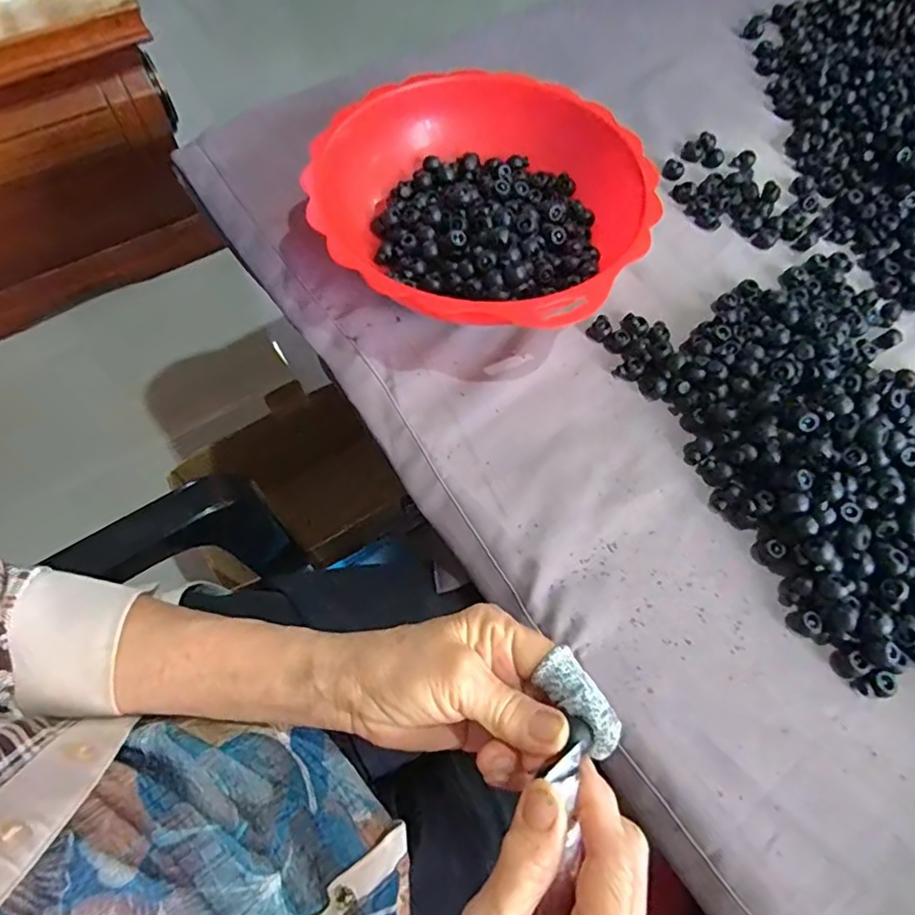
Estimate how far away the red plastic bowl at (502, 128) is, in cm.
44.3
